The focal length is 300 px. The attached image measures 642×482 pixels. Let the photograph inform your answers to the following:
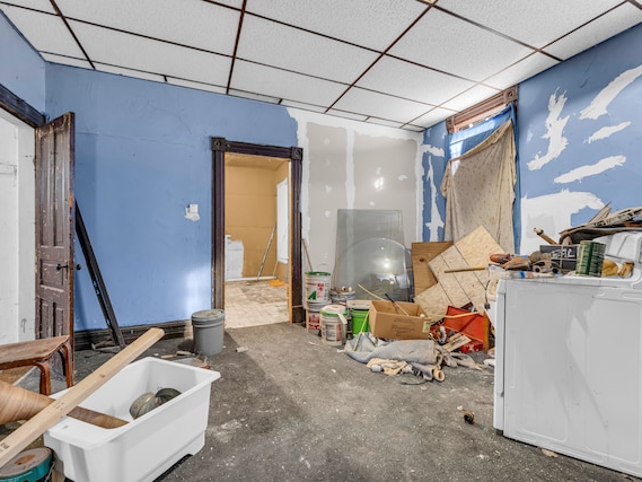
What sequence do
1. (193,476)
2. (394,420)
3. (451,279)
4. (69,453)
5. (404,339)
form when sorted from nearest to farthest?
(69,453)
(193,476)
(394,420)
(404,339)
(451,279)

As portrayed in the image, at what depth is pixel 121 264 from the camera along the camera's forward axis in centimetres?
307

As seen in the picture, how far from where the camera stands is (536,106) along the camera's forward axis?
275 centimetres

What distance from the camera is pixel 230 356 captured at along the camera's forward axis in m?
2.75

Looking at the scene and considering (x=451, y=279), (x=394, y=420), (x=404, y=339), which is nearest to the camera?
(x=394, y=420)

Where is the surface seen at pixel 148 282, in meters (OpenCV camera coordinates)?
(-1.75, 0.43, 3.15)

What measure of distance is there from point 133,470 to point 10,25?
121 inches

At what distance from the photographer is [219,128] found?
3.38 m

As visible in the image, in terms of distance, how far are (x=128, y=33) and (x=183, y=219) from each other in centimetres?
163

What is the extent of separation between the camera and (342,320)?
300cm

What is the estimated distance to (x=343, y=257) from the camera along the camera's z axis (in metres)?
4.03

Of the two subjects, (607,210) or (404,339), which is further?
(404,339)

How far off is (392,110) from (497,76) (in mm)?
1181

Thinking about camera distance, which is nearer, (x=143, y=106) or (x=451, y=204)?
(x=143, y=106)

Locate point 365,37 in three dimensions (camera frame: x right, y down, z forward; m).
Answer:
(0.35, -1.57, 2.29)

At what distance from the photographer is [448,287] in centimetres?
342

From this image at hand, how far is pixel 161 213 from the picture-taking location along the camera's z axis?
3187 millimetres

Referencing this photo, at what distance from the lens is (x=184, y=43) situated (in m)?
2.47

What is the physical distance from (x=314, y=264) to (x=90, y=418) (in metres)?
2.79

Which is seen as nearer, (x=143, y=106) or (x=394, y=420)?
(x=394, y=420)

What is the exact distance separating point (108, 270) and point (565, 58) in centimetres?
461

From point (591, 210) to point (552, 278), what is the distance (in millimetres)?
1476

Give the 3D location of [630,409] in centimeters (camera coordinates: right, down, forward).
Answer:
(138, 75, 125)
